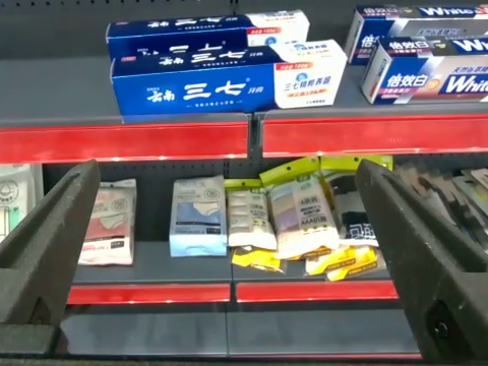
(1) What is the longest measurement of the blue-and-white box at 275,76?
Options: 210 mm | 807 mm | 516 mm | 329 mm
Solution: 210 mm
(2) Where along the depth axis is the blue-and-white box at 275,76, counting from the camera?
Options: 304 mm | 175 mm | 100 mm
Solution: 304 mm
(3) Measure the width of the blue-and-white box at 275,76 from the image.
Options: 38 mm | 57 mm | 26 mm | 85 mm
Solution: 57 mm
